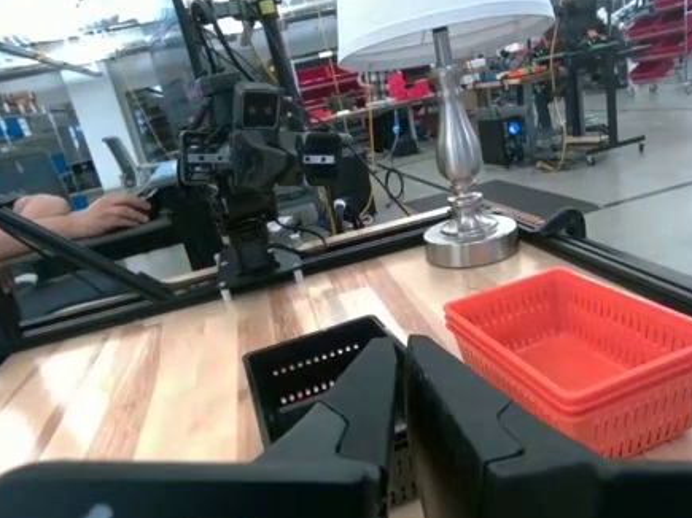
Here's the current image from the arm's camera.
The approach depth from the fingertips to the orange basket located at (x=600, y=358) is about 27 centimetres.
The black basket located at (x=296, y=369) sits 33 centimetres from the gripper's fingertips.
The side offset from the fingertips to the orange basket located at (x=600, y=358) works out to 20 centimetres right.
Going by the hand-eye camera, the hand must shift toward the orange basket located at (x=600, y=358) down.
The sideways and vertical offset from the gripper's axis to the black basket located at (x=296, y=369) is 5 centimetres left and 17 centimetres down.
